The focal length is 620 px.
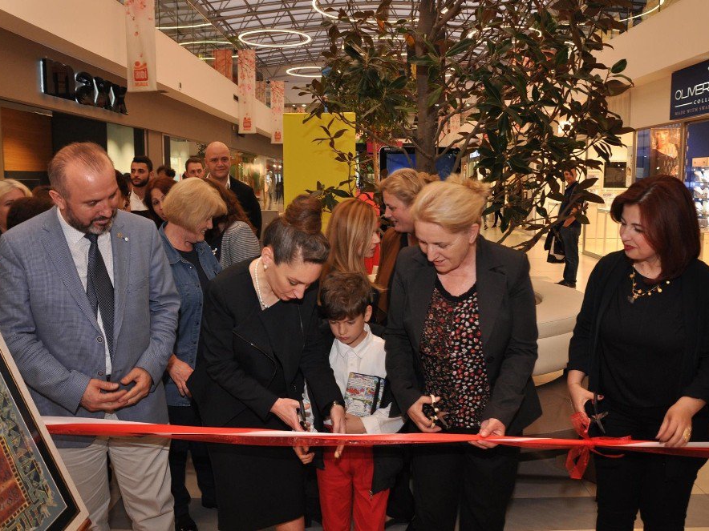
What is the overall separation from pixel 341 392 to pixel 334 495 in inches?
17.9

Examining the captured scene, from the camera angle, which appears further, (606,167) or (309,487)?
(606,167)

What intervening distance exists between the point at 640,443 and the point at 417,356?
0.81 meters

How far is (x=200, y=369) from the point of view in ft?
7.88

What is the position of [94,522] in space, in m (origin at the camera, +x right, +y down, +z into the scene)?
(-0.99, 0.98, 2.35)

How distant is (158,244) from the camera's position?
2.48 metres

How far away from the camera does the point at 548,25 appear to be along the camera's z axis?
316 cm

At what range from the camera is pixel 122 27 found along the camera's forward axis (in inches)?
394

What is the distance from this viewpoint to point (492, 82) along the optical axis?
3.04 m

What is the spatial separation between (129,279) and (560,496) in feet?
8.35

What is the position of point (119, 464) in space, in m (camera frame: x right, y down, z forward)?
(-0.91, 0.78, 2.42)

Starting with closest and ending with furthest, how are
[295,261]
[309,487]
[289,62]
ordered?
[295,261] < [309,487] < [289,62]

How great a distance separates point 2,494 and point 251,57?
61.7 feet

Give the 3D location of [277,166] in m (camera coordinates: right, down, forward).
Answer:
(-4.20, -5.40, 33.48)

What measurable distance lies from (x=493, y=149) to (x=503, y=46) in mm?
503

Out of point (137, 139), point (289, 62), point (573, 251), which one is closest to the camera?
point (573, 251)

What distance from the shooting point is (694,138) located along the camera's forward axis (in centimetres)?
1207

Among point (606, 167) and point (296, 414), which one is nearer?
point (296, 414)

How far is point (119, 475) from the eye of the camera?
2435 millimetres

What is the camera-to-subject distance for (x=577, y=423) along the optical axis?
2.20m

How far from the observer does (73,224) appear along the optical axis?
2192mm

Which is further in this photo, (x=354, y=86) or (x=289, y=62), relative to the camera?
(x=289, y=62)

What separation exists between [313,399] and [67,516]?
42.8 inches
